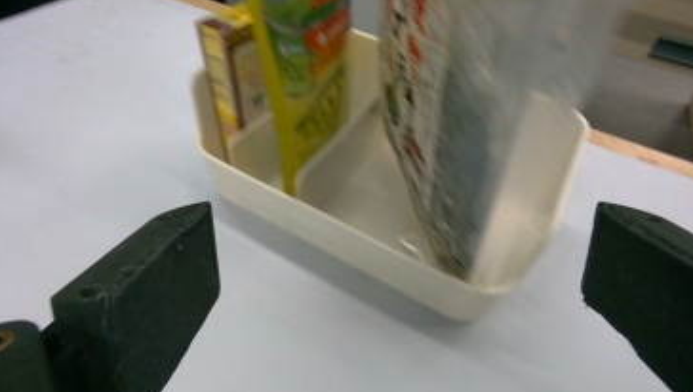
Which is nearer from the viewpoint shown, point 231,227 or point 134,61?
point 231,227

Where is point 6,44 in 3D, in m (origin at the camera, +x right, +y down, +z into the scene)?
(-0.358, -0.160, 0.448)

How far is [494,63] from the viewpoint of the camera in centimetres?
14.7

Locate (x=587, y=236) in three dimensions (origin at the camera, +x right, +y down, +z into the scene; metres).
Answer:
(0.186, 0.032, 0.311)

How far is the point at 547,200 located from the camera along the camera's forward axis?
272 mm

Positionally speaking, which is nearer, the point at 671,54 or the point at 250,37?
the point at 250,37

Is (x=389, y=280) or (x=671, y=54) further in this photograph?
(x=671, y=54)

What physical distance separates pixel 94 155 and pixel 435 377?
30.6 cm

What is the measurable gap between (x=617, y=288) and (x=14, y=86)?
0.499m

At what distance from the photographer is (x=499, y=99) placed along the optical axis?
0.152 meters

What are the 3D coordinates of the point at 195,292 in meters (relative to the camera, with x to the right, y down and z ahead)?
(-0.030, 0.019, 0.083)

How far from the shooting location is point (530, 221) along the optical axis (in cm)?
29.3

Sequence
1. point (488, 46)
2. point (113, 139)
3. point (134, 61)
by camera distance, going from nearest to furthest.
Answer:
point (488, 46) → point (113, 139) → point (134, 61)

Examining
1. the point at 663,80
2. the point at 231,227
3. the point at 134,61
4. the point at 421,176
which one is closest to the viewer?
the point at 421,176

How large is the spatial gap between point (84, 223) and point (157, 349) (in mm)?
266

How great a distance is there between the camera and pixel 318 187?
0.277m

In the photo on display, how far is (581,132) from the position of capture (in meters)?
0.257

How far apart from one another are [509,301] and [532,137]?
12.0 cm

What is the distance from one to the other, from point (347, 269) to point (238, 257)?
0.073 m

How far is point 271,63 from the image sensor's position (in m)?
0.216

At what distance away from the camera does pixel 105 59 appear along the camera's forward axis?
0.440 meters

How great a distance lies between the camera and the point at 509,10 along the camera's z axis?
0.134 meters

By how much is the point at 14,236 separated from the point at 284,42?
0.225 metres
